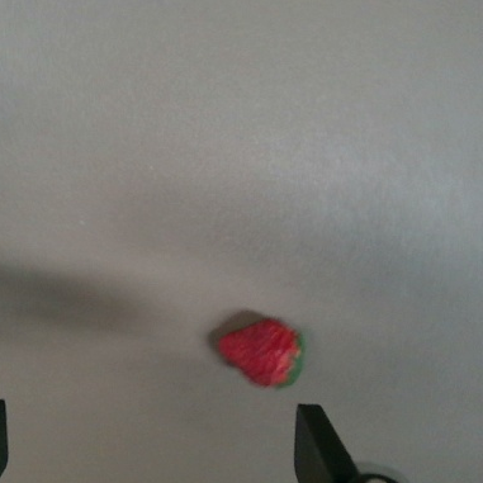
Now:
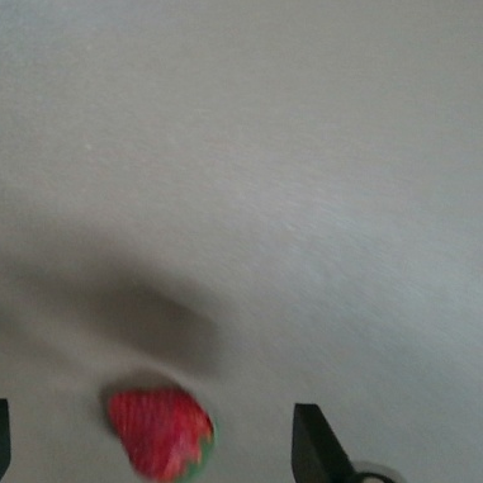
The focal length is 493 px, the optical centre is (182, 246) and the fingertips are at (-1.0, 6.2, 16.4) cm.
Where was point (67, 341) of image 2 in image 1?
[177, 298]
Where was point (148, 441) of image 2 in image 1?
[256, 360]
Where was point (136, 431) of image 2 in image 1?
[243, 355]
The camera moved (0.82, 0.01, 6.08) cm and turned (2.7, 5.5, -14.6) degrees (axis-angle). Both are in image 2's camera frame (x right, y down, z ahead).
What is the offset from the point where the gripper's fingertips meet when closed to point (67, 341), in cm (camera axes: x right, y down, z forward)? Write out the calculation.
Same point in image 1: (177, 298)
Lens distortion: small
Without the rotation = (177, 298) rotated by (-2.7, -5.5, 14.6) degrees = (114, 313)
Shift in x = 114 − 67 = 47 px
Pixels from centre = 114 − 182 = -68 px
Depth = (focal length × move right − pixels from centre × move ahead) / shift = (493 × 0.82 − (-68) × 6.08) / 47 = (404.26 − (-413.44)) / 47 = 817.7 / 47 = 17.4 cm
Right of the camera = (x − centre x) × depth / focal length = (67 − 182) × 17.4 / 493 = -4.1 cm
Down from the camera = (y − centre y) × depth / focal length = (341 − 246) × 17.4 / 493 = 3.4 cm
From the fingertips = (right, down, depth) − fingertips = (-4.1, 3.4, 17.4) − (-1.0, 6.2, 16.4) = (-3.1, -2.8, 1.0) cm
Between the fingers? no
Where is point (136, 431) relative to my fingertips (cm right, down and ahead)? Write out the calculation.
Same point in image 1: (243, 355)
Lens distortion: small
Without the rotation = (243, 355) rotated by (-2.7, -5.5, 14.6) degrees = (164, 385)
Shift in y = 385 − 431 = -46 px
Pixels from centre = 385 − 246 = 139 px
Depth = (focal length × move down − pixels from centre × move ahead) / shift = (493 × 0.01 − 139 × 6.08) / (-46) = (4.93 − 845.12) / (-46) = -840.19 / (-46) = 18.3 cm
Right of the camera = (x − centre x) × depth / focal length = (136 − 182) × 18.3 / 493 = -1.7 cm
Down from the camera = (y − centre y) × depth / focal length = (431 − 246) × 18.3 / 493 = 6.9 cm
From the fingertips = (right, down, depth) − fingertips = (-1.7, 6.9, 18.3) − (-1.0, 6.2, 16.4) = (-0.7, 0.7, 1.9) cm
Between the fingers? no
